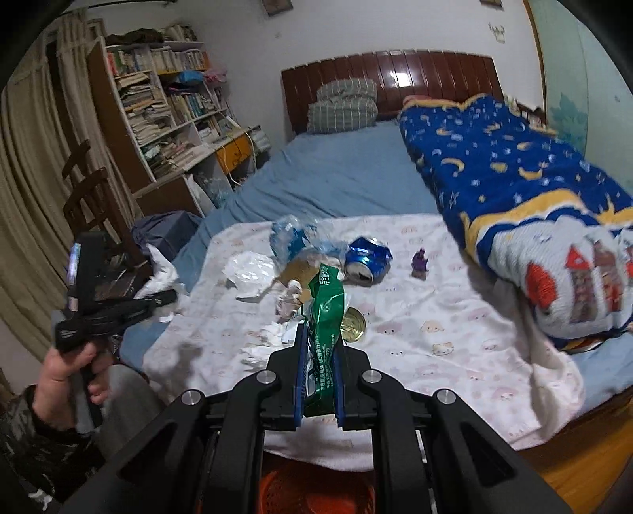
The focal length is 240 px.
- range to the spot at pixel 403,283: 42.1 centimeters
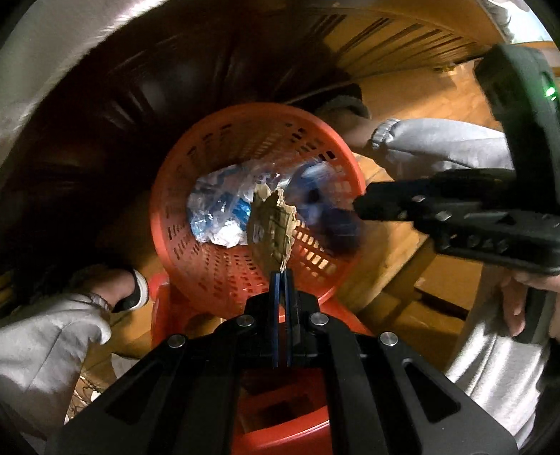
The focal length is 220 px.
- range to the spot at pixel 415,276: 58.3 centimeters
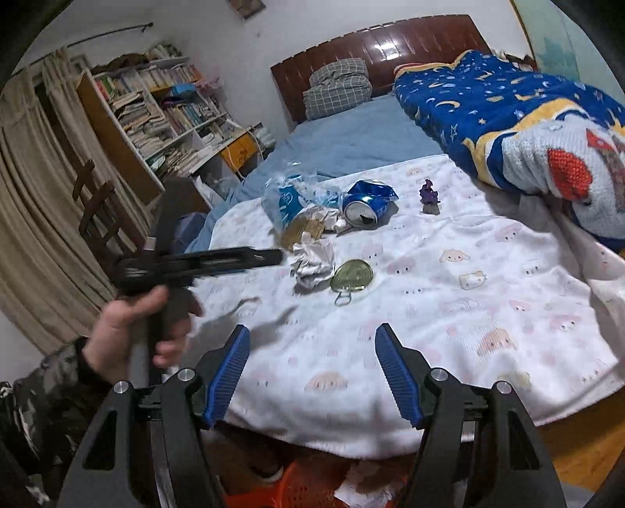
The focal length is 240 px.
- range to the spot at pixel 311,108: 137.5 centimeters
